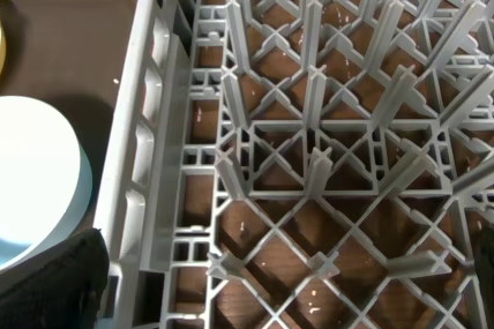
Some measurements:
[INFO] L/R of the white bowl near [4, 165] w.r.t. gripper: left
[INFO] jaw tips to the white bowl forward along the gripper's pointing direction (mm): 167
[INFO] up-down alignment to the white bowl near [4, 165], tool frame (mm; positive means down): 74
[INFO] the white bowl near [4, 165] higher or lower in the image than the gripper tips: higher
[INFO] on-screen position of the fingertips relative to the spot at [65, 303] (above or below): above
